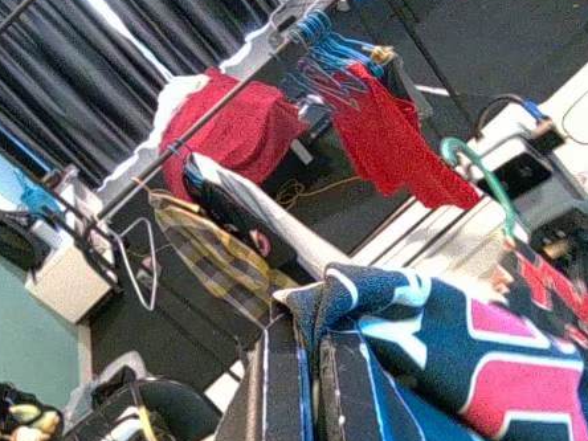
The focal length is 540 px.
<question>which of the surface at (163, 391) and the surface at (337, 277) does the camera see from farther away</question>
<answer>The surface at (163, 391).</answer>
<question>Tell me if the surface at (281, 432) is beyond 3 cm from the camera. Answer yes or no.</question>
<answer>Yes.</answer>
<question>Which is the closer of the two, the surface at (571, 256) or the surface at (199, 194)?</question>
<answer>The surface at (571, 256).</answer>
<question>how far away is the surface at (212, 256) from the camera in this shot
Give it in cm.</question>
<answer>137.8 cm.</answer>
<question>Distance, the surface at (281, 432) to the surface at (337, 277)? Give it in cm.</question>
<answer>3.8 cm.</answer>
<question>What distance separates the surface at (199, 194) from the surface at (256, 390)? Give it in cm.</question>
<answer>130.7 cm.</answer>
